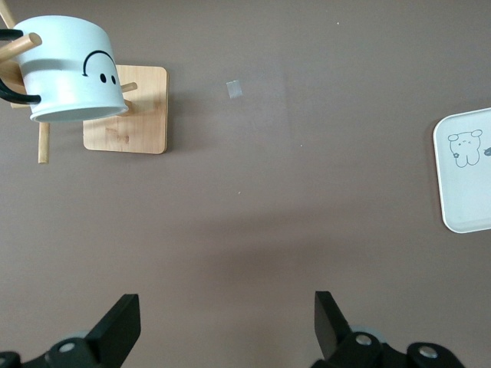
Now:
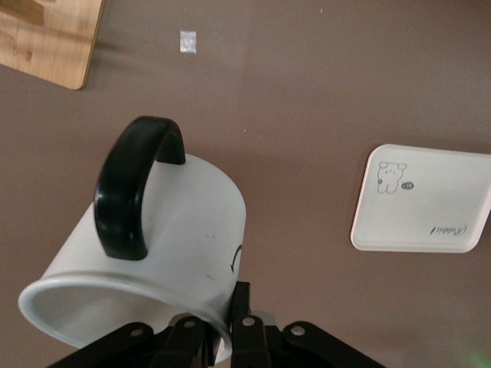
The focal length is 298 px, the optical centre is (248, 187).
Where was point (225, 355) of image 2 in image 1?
moved
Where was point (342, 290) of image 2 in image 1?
[457, 284]
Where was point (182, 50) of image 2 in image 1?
[231, 97]
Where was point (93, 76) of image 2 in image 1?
[170, 139]
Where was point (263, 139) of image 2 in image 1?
[320, 149]
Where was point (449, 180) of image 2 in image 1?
out of view
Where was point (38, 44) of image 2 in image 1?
[131, 128]
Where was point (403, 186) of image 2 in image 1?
[487, 153]
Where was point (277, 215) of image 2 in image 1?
[355, 216]
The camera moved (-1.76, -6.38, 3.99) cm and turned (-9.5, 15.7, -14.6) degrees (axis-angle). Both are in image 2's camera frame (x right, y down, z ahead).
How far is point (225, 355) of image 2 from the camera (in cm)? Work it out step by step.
Match in image 1: it moved, so can't triangulate
Estimated depth ≈ 13.6 cm
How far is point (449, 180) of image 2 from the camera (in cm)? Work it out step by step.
Match in image 1: out of view, so can't triangulate
Estimated depth ≈ 59.3 cm
